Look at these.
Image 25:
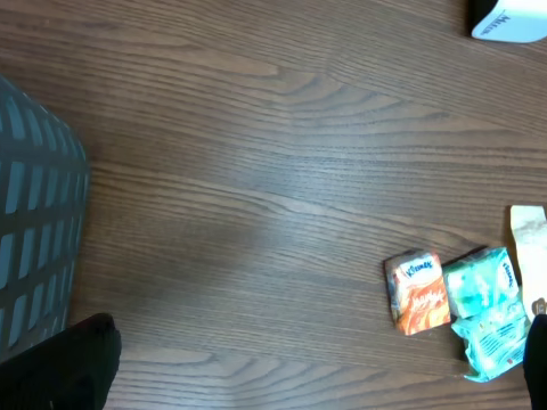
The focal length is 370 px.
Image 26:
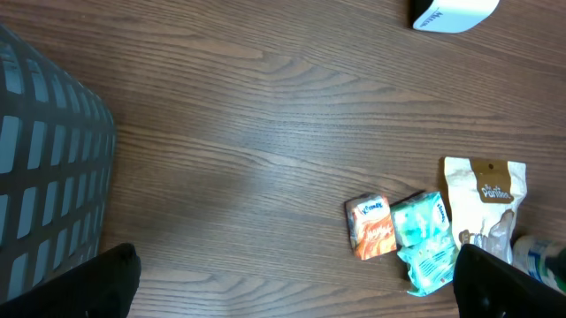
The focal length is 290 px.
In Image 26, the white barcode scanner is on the right.
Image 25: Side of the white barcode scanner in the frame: right.
